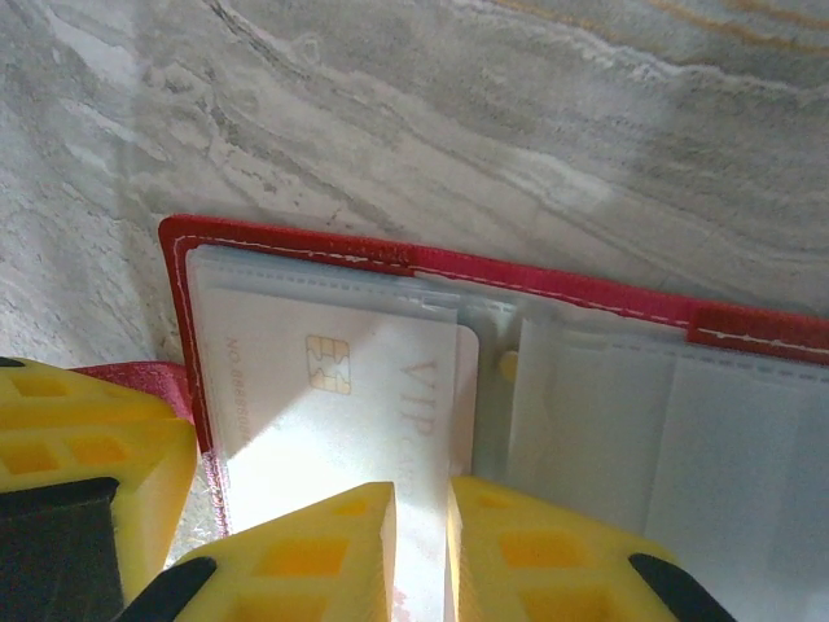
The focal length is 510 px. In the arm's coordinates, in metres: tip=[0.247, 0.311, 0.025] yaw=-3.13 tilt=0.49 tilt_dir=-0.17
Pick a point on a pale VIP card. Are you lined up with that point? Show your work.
Pale VIP card: at (332, 398)
Going straight down, the gripper lands at: (425, 497)
Error right in the image ≈ -0.020 m
Error up in the image ≈ 0.017 m
Image right, in the arm's axes = (cos(yaw), sin(yaw)) = (cos(-3.13), sin(-3.13)) = (-1.000, -0.012)
Image up, in the arm's axes = (-sin(yaw), cos(yaw)) = (0.012, -1.000)
Move = error right · image right + error up · image up = -0.020 · (-1.000, -0.012) + 0.017 · (0.012, -1.000) = (0.020, -0.017) m
Goal = tip + move = (0.247, 0.311) + (0.020, -0.017) = (0.267, 0.294) m
Length of the move = √(0.020² + (-0.017)²) = 0.026 m
Lined up (within 0.02 m)? 0.026 ≥ 0.02, so no
